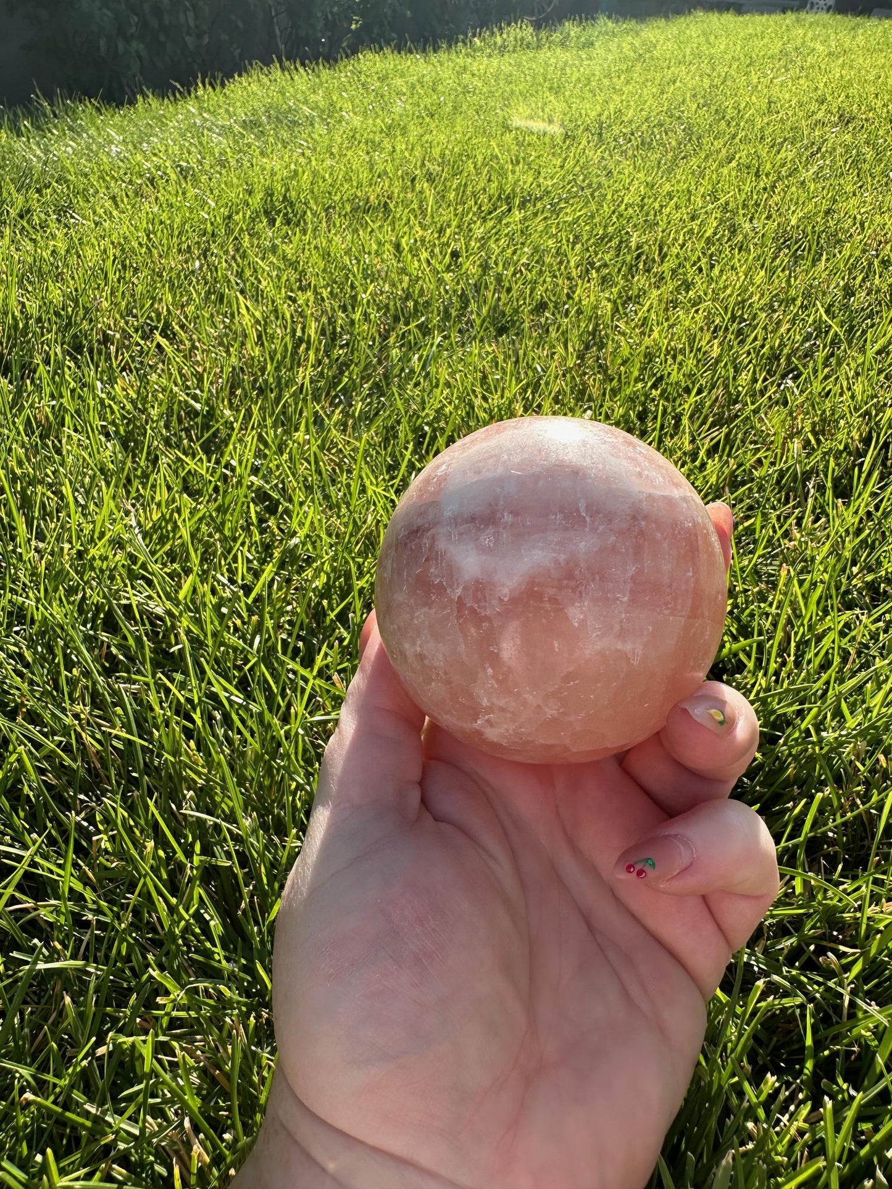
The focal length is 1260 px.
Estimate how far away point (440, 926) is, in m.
0.260
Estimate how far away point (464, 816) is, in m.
0.288
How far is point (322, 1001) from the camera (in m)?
0.250
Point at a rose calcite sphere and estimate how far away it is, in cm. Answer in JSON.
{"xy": [550, 588], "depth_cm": 26.3}
